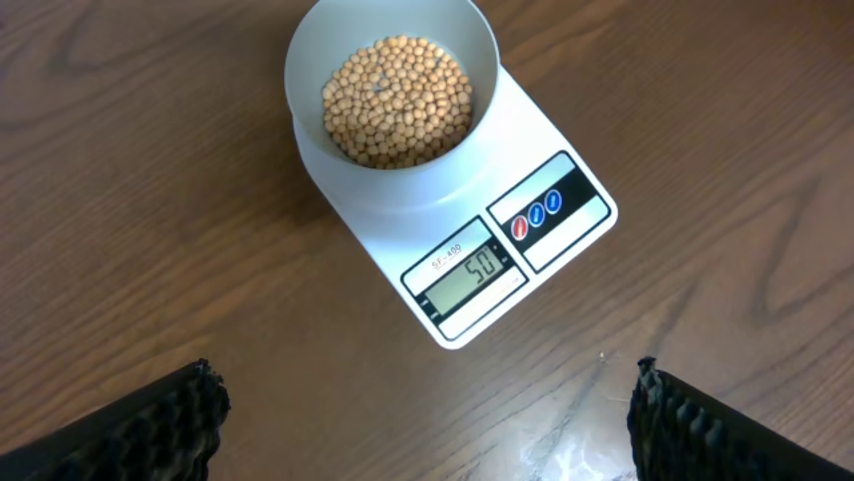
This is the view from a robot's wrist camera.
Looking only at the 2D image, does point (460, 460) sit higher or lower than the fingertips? Lower
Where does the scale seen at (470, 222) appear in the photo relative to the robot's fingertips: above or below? Above
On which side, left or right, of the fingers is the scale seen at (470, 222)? Right
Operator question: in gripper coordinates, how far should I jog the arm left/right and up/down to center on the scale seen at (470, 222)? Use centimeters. Right by 2.7 cm, down by 4.3 cm
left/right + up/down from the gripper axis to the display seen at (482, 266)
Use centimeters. Right by 3.4 cm, down by 6.9 cm
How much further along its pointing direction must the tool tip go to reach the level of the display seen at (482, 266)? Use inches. 7.0 in
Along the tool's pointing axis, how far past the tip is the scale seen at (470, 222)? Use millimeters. 193 mm
